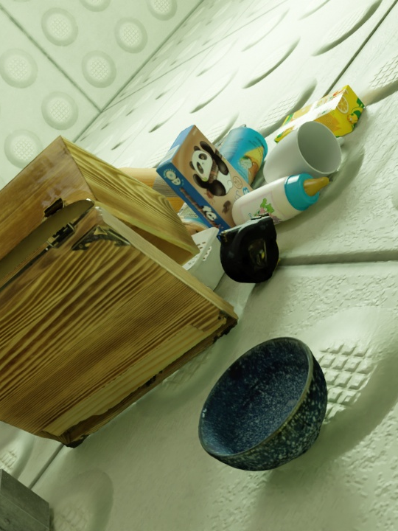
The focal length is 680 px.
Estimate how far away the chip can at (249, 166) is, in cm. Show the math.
Opposite edges: (254, 129), (200, 225)
True size across the view: about 16.3 cm
Size in pixels = sqrt((254 - 200)^2 + (225 - 129)^2) = 110 px
Distance from the camera = focal length * true size / size in pixels = 680 * 16.3 / 110 = 100.8 cm
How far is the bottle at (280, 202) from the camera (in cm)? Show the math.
Opposite edges: (233, 219), (329, 181)
True size across the view: about 13.0 cm
Size in pixels = sqrt((329 - 233)^2 + (219 - 181)^2) = 103 px
Distance from the camera = focal length * true size / size in pixels = 680 * 13.0 / 103 = 85.8 cm
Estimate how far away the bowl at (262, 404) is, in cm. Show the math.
Opposite edges: (265, 341), (264, 471)
True size across the view: about 10.4 cm
Size in pixels = sqrt((265 - 264)^2 + (471 - 341)^2) = 130 px
Distance from the camera = focal length * true size / size in pixels = 680 * 10.4 / 130 = 54.4 cm
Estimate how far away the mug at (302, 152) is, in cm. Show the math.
Opposite edges: (265, 158), (341, 158)
True size across the view: about 9.9 cm
Size in pixels = 341 - 265 = 76 px
Distance from the camera = focal length * true size / size in pixels = 680 * 9.9 / 76 = 88.6 cm
